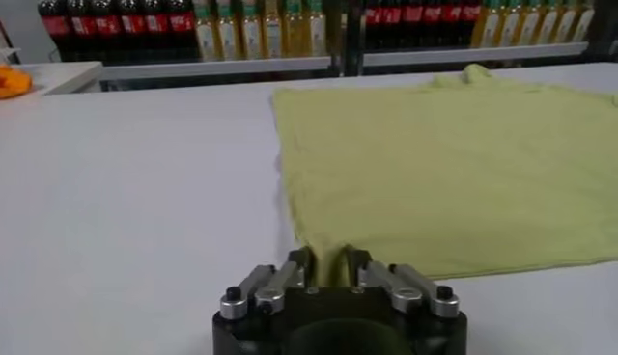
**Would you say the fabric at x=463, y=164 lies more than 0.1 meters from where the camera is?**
Yes.

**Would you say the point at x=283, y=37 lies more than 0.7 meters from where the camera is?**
Yes.

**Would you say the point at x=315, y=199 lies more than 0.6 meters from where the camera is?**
No.

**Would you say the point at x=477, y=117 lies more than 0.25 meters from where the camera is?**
Yes.

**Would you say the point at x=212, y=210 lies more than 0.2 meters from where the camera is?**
Yes.

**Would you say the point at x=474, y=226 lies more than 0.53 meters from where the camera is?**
No.

